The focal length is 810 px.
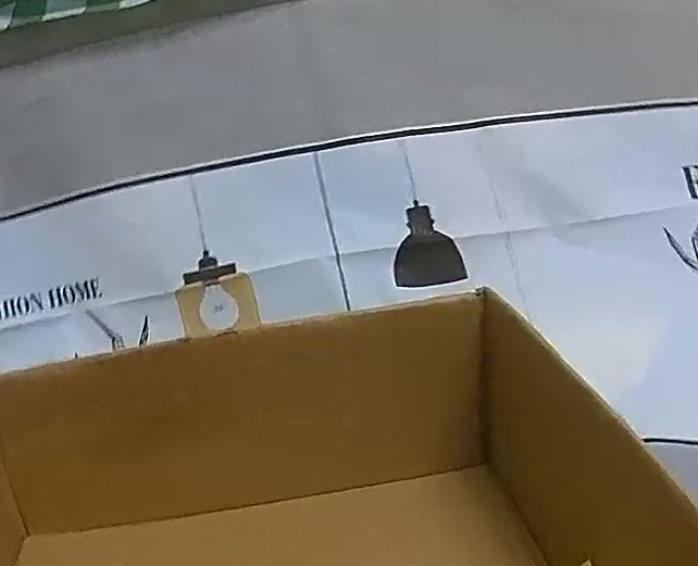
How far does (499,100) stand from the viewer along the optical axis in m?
0.645

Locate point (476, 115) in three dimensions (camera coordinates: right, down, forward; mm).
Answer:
(104, -137, 644)

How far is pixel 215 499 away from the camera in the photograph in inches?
16.77

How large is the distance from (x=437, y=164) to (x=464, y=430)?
0.881 ft

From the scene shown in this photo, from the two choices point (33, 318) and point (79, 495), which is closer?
point (79, 495)

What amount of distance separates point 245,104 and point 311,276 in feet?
0.480

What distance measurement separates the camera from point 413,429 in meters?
0.428

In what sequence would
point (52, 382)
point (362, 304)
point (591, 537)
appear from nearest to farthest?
point (591, 537) < point (52, 382) < point (362, 304)

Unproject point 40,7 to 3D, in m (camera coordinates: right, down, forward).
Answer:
(-0.235, -0.231, 0.593)

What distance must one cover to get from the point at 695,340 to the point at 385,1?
356 millimetres

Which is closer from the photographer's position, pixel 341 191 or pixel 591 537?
pixel 591 537

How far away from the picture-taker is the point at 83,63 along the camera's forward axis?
0.617 metres

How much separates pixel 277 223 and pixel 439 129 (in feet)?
0.491

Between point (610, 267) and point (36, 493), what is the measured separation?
1.491 ft

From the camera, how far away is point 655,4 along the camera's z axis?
65.6 centimetres

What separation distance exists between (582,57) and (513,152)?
0.110 m

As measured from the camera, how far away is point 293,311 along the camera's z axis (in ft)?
2.025

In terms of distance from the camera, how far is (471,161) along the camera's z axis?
0.639 metres

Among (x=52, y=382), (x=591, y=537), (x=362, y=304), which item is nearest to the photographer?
(x=591, y=537)

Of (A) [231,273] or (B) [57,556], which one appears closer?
(B) [57,556]

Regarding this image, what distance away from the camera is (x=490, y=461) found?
434 millimetres

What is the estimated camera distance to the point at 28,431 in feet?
1.306

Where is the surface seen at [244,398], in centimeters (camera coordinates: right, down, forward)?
(-5.3, 5.8, 40.9)
